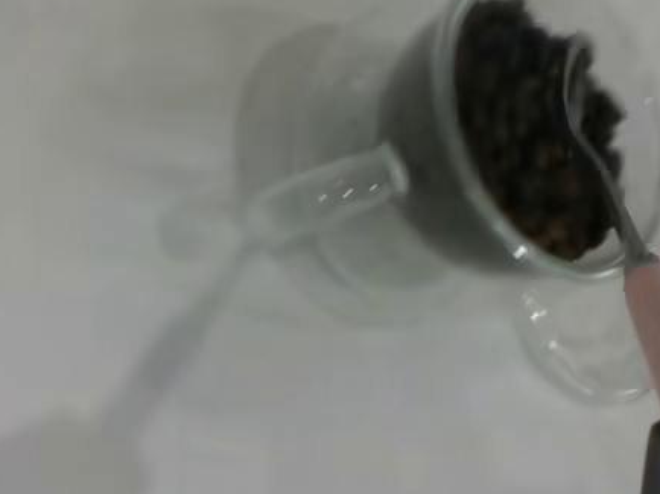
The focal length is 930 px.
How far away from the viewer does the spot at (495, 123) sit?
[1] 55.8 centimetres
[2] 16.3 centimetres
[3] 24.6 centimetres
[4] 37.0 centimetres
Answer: [3]
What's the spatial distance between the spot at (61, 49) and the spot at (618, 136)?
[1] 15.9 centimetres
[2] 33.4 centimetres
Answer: [1]
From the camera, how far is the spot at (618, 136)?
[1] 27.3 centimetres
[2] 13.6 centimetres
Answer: [1]
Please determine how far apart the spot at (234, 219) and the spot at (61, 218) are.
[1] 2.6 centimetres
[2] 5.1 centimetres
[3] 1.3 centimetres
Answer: [2]
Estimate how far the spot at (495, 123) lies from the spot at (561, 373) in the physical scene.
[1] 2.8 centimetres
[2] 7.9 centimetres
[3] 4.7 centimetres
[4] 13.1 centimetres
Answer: [4]
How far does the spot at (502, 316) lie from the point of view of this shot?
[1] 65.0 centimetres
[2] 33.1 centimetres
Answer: [2]
